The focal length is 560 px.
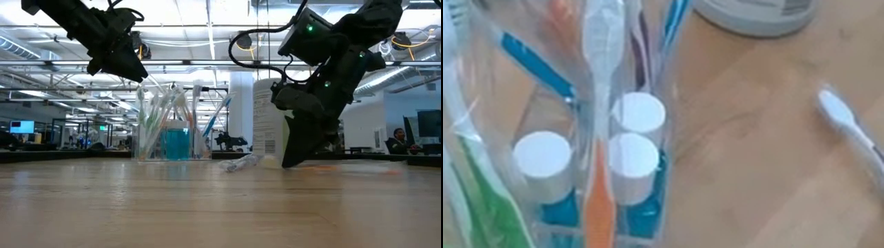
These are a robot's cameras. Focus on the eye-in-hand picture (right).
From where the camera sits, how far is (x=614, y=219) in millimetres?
205

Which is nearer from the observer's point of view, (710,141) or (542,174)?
(542,174)

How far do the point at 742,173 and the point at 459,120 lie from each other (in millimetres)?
200

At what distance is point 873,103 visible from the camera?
1.275 feet

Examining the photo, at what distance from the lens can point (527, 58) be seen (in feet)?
0.789

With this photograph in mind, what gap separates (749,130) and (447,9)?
0.757ft

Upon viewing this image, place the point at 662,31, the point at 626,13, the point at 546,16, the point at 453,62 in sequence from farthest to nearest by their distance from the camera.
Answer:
the point at 662,31, the point at 546,16, the point at 626,13, the point at 453,62

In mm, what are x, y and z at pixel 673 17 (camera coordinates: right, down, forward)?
(5, -50, 267)

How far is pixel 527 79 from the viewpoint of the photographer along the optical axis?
367 mm

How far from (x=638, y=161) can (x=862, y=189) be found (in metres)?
0.183

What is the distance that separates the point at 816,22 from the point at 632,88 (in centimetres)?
24.8

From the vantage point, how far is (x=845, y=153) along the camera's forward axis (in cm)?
35.6

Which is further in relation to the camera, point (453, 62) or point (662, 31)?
point (662, 31)

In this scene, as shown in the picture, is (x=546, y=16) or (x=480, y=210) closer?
(x=480, y=210)

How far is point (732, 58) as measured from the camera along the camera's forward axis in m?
0.403

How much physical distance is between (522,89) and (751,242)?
6.87 inches

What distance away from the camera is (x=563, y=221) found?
0.693 ft

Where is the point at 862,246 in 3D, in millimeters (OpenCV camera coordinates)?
(114, 71, 311)

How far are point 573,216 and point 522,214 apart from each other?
0.025 metres

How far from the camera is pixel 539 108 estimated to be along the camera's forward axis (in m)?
0.351

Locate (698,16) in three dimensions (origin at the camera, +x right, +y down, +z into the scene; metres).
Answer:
(0.027, -0.081, 0.429)

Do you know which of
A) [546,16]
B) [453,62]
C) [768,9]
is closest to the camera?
[453,62]

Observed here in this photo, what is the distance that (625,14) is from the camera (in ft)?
0.628
